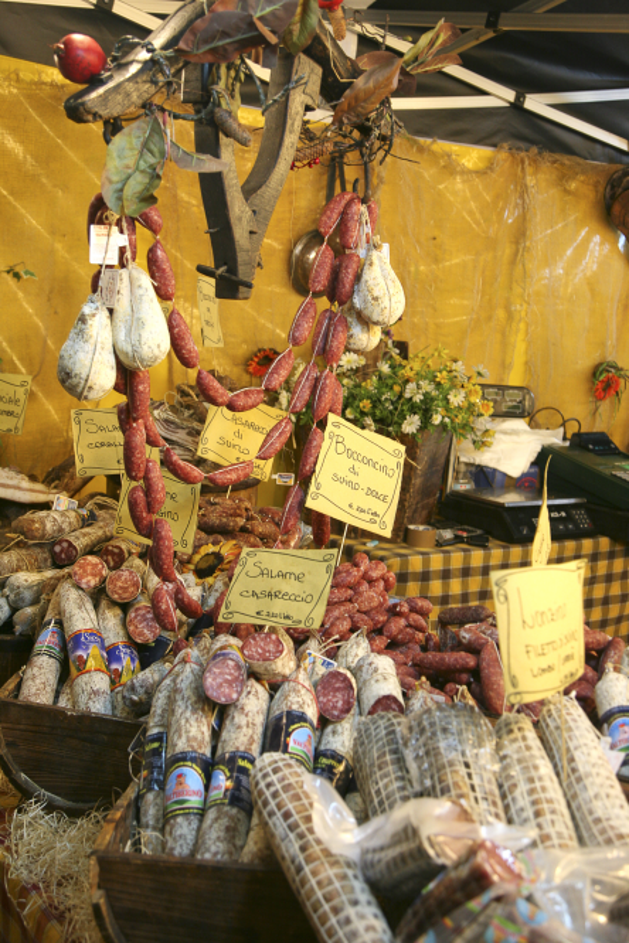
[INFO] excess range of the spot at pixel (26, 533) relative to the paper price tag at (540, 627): 0.770 m
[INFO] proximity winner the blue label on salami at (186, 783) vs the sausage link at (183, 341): The blue label on salami
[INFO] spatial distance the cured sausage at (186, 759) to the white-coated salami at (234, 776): 0.059 m
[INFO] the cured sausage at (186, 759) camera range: 0.951 m
